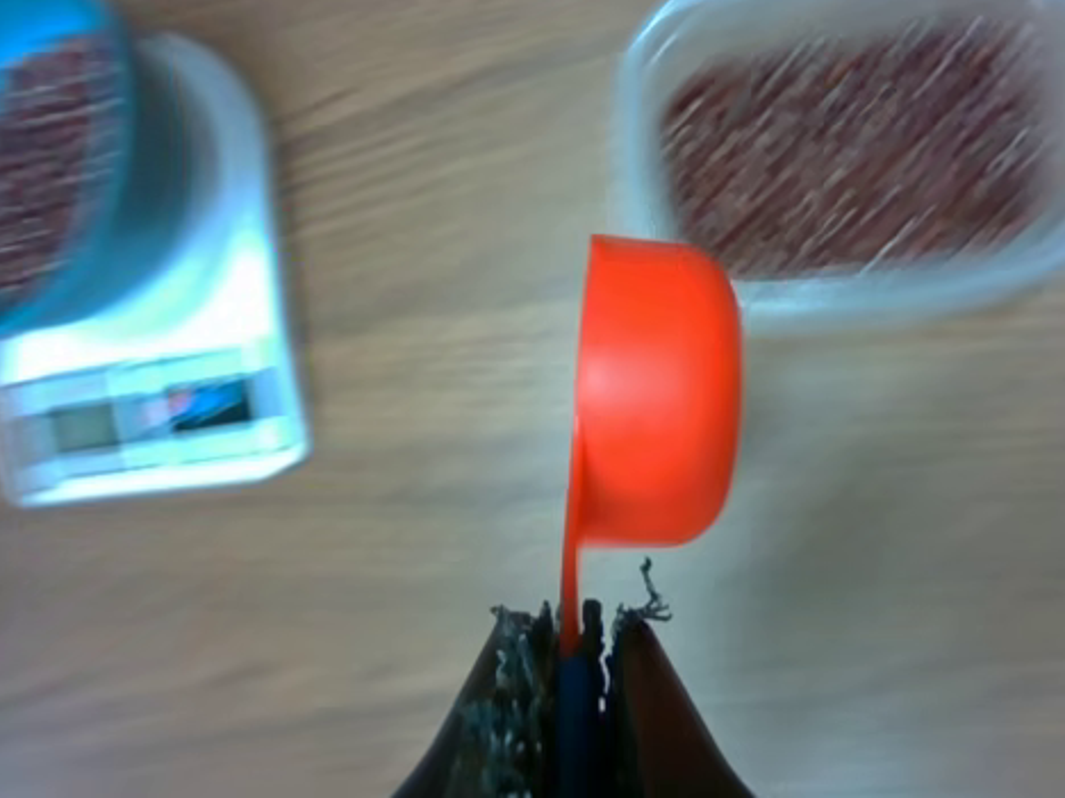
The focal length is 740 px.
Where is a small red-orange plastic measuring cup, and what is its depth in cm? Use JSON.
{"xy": [658, 373], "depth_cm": 10.9}
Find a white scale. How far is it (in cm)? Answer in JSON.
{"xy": [142, 399], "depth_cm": 36.0}
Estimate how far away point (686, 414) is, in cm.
11.0
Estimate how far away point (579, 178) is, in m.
0.33
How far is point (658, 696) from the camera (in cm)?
7.0
